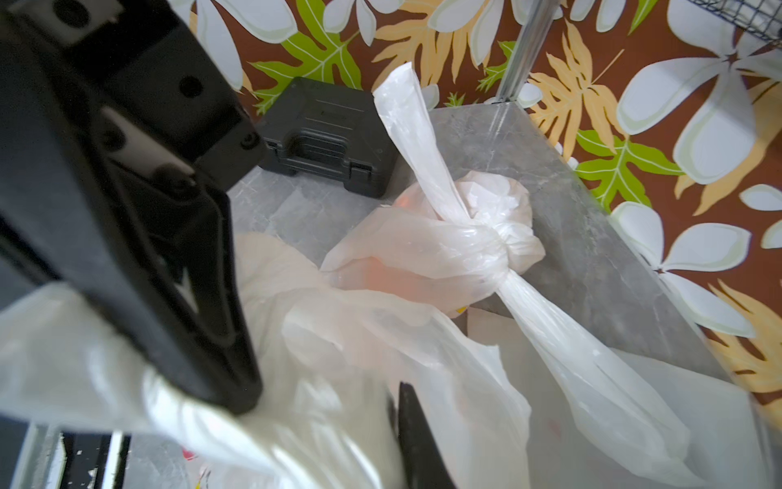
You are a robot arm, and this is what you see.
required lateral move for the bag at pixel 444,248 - Right.
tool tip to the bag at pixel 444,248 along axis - 153mm.
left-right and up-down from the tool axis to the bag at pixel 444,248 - Right 47mm, then down 24mm.
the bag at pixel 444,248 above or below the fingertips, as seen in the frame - Above.
